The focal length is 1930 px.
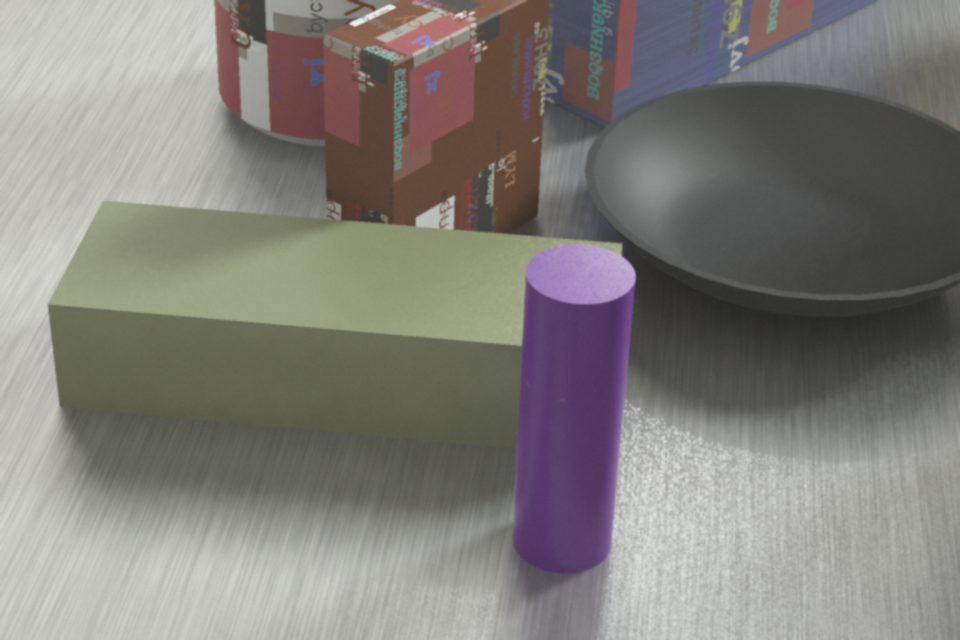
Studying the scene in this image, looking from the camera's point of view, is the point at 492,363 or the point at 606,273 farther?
the point at 492,363

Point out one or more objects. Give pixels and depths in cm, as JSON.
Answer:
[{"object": "bowl", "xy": [785, 195], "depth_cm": 66.5}, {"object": "cylinder", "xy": [571, 405], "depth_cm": 47.7}]

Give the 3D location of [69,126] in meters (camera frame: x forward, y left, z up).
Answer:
(0.699, 0.149, 0.070)

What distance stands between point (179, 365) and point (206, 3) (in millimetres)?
280

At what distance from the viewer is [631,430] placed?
1.836 ft

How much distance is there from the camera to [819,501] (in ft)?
1.757

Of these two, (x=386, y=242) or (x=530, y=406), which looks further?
(x=386, y=242)

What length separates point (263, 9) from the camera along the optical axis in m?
0.662

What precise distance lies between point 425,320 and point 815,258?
15.7 centimetres

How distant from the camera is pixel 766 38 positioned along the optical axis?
75.7 cm

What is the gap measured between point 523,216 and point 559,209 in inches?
0.71

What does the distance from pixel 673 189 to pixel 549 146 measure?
5.8 cm

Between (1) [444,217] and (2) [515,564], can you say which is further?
(1) [444,217]

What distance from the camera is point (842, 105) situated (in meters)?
0.680

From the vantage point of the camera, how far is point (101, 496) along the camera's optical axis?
1.733 ft

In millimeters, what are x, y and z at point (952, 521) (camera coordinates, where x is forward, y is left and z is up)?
(530, -130, -55)

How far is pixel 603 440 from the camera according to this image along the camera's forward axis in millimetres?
486

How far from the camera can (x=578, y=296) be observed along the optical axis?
0.462 m
